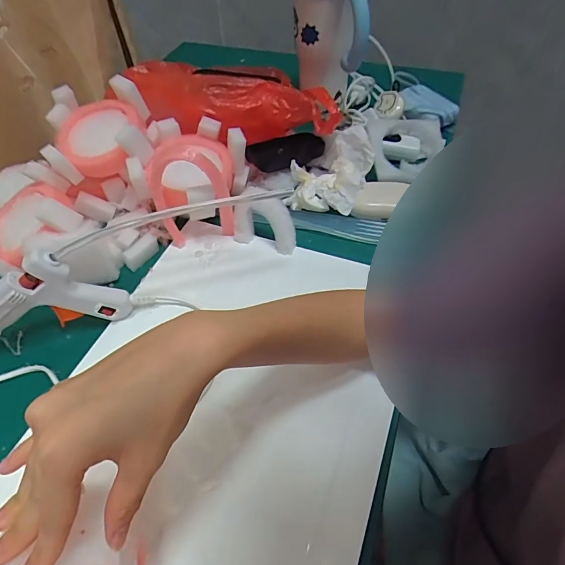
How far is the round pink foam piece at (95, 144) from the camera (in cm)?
48.0
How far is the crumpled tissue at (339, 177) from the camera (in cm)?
54.0
